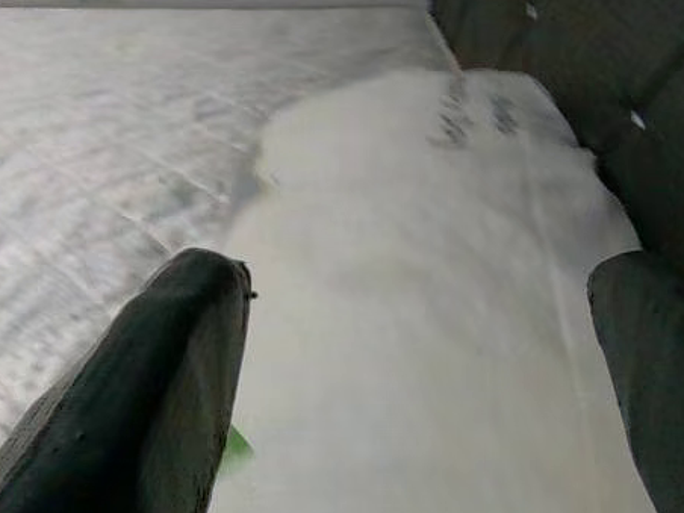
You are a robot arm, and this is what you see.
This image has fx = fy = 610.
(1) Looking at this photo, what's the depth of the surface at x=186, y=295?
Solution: 3.2 inches
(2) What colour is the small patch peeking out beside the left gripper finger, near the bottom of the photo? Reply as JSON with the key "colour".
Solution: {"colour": "green"}
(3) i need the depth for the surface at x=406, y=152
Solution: 16.8 inches
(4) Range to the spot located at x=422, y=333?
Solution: 11.6 inches
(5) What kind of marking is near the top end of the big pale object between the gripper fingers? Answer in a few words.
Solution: Dark, blurry smudge-like marks
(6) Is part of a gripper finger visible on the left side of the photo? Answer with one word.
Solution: Yes
